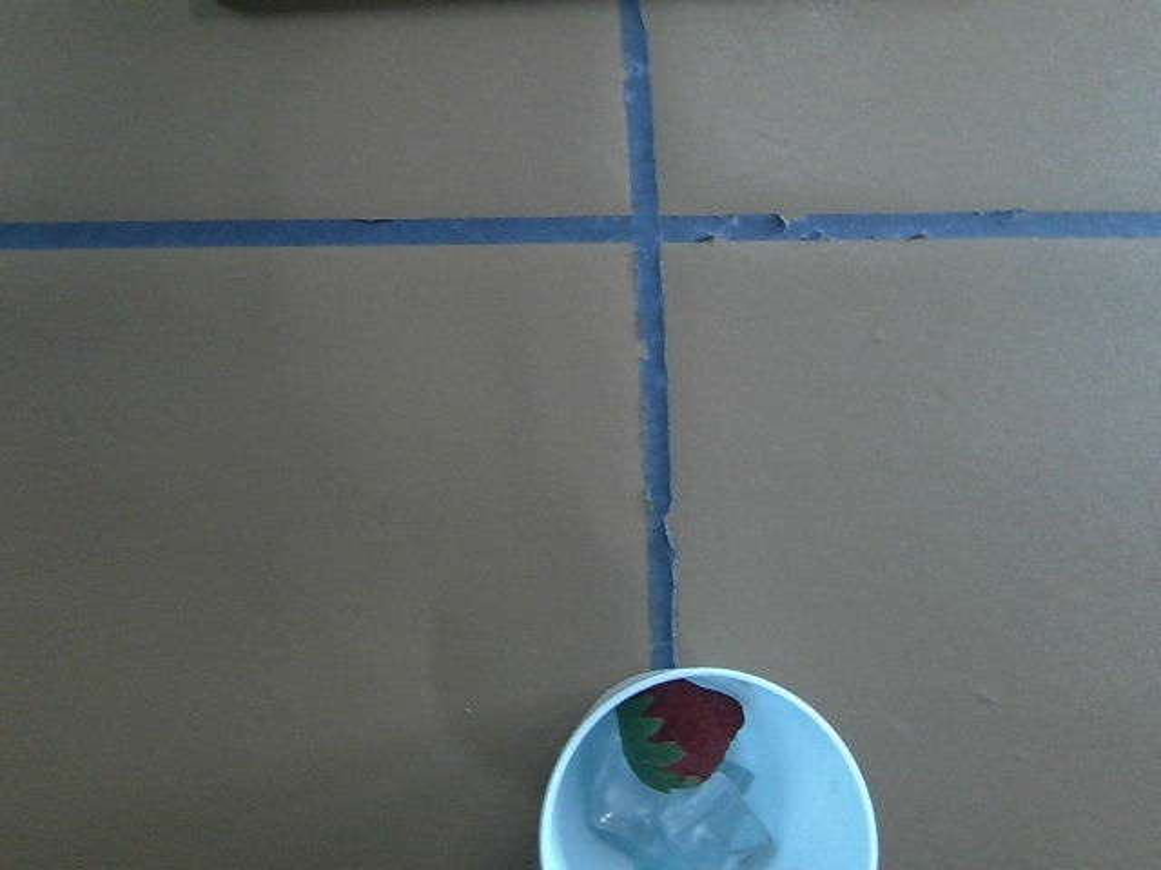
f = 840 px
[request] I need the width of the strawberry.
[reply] About 0.038 m.
